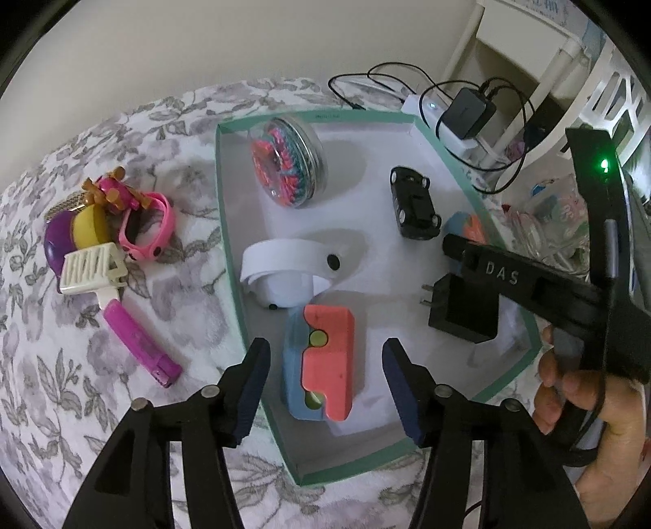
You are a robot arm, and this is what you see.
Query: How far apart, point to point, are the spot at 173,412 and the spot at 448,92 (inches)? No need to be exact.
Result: 24 in.
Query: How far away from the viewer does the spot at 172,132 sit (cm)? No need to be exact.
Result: 22 cm.
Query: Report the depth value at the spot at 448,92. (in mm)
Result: 368 mm.
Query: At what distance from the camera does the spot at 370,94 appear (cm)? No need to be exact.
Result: 30 cm.
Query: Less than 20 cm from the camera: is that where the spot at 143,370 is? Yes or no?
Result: Yes.
